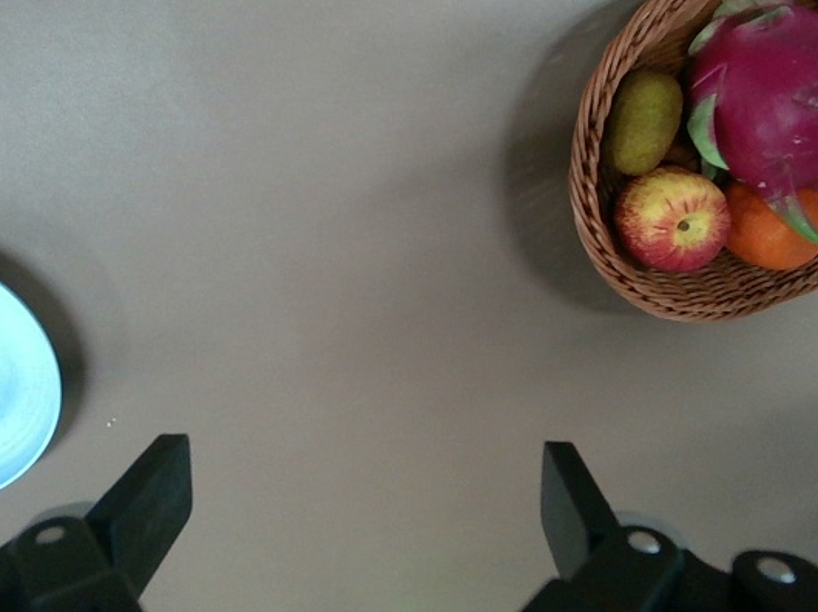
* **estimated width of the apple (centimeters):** 7.2
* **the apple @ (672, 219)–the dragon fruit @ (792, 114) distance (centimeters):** 8.8
